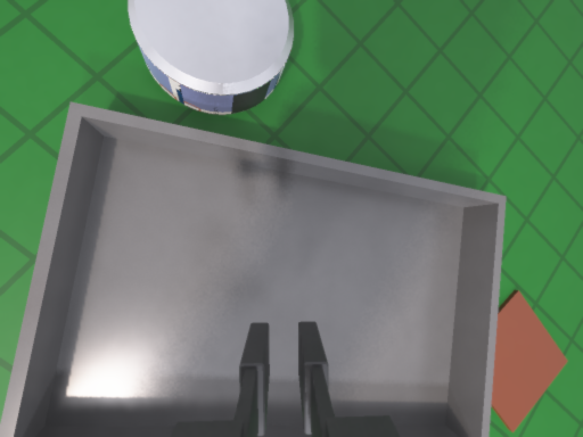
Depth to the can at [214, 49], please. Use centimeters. About 15.3 cm.
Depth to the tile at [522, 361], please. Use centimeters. About 22.7 cm.
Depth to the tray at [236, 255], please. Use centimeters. About 18.1 cm.
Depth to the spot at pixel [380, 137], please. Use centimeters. About 21.3 cm.
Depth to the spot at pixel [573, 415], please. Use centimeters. About 24.1 cm.
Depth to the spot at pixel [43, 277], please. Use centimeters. About 13.3 cm.
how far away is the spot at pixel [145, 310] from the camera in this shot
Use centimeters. About 16.8 cm.
